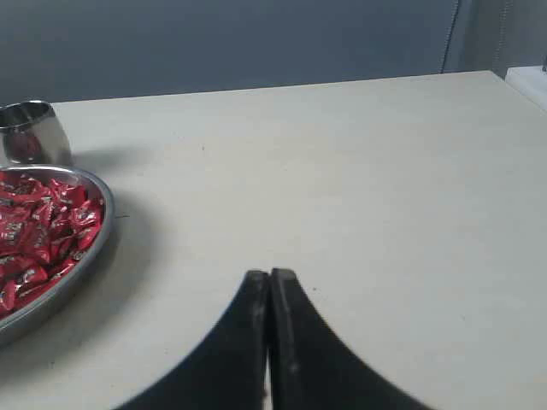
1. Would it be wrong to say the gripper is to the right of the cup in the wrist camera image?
No
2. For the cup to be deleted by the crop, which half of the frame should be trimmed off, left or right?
Left
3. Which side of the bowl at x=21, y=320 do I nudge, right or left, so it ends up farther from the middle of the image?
Right
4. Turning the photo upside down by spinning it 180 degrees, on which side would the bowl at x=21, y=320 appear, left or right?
Right
